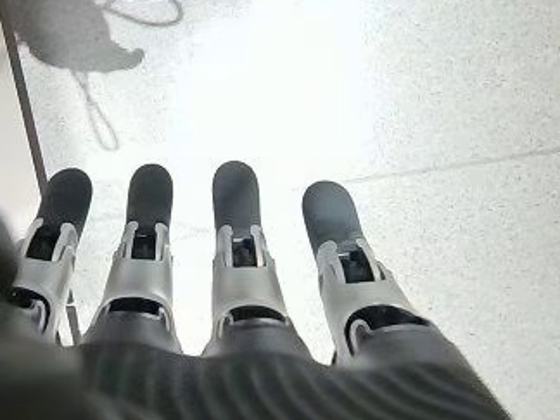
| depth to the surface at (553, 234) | 22.8 inches |
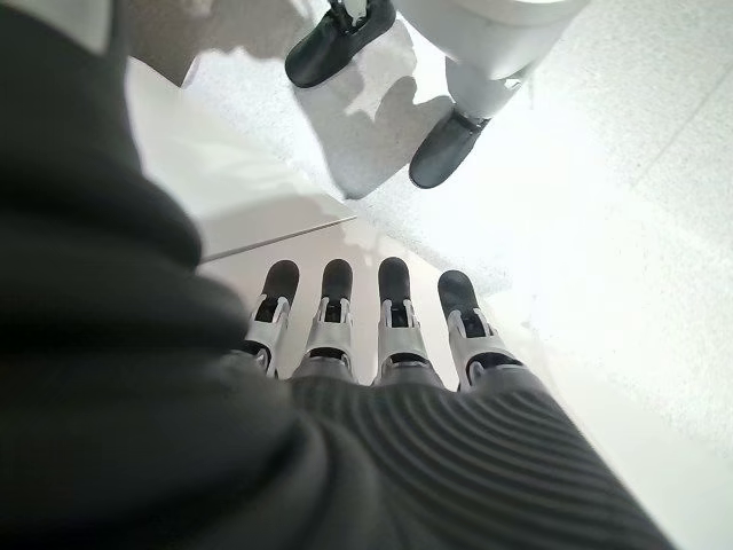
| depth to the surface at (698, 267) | 17.1 inches |
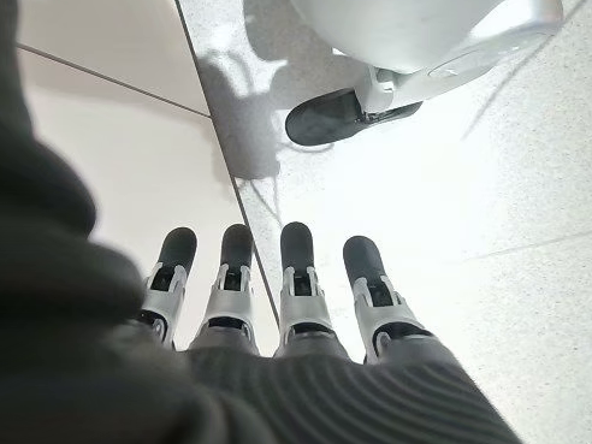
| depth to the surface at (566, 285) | 19.4 inches |
